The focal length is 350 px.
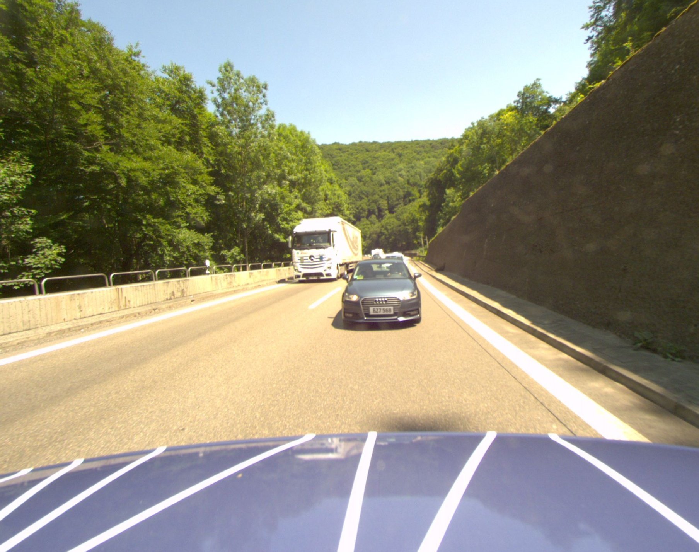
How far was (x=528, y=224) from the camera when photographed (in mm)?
9684

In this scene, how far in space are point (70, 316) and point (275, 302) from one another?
599cm

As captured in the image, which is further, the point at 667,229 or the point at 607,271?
the point at 607,271

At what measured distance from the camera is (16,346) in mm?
7328

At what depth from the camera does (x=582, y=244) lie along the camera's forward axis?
6.53m

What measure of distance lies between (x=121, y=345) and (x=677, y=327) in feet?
30.9

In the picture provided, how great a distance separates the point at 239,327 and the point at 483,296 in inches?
286

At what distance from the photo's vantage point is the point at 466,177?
225ft

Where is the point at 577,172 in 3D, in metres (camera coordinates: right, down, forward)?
(5.07, -2.28, 7.32)

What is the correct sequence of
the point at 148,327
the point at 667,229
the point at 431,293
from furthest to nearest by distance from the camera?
1. the point at 431,293
2. the point at 148,327
3. the point at 667,229

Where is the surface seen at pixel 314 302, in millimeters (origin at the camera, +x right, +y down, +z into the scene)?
(-1181, 904, 12837)

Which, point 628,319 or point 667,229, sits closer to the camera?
point 667,229

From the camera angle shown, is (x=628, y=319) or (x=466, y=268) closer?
(x=628, y=319)

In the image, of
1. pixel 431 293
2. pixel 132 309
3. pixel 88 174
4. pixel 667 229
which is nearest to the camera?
pixel 667 229

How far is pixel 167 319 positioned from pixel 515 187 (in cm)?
1189

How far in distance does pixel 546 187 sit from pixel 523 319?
3966mm

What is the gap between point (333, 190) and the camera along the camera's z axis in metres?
52.9

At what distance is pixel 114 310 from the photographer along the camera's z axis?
10.7 m

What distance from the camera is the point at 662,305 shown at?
4.29m

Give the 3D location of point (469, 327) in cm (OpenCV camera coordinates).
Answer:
(266, 112, 757)

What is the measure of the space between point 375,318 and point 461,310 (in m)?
3.82

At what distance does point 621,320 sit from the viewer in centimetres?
498

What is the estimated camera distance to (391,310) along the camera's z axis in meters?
7.62
